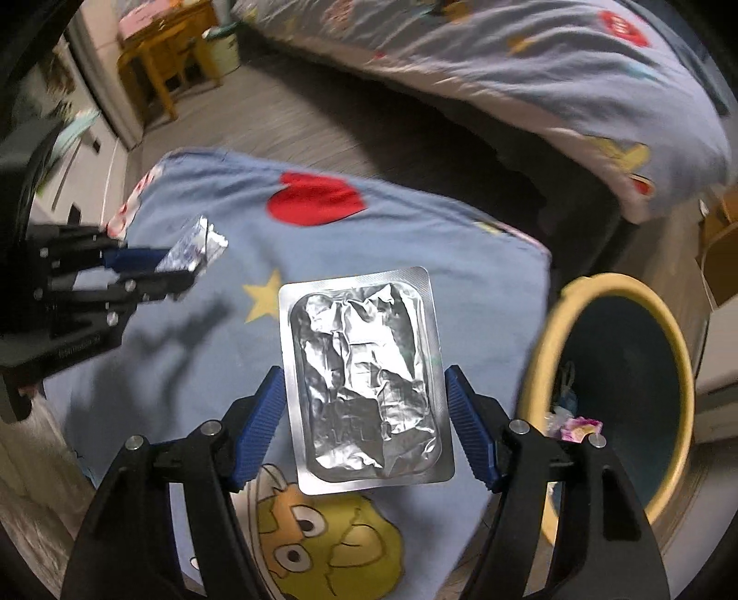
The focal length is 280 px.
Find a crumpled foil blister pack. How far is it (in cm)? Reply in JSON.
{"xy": [367, 383], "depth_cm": 10.7}
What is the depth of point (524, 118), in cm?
23.7
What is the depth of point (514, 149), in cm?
35.1
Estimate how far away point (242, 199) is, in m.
0.249
